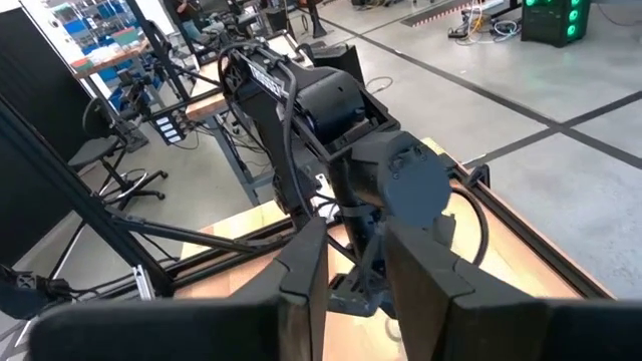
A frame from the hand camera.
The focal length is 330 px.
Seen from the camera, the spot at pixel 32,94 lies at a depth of 293.8 cm.
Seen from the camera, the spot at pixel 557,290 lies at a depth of 49.9 cm.
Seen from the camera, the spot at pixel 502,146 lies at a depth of 207.5 cm.
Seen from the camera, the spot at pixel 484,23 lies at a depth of 381.6 cm.
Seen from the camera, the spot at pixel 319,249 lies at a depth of 8.0 cm.
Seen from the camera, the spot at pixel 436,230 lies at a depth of 30.1 cm.
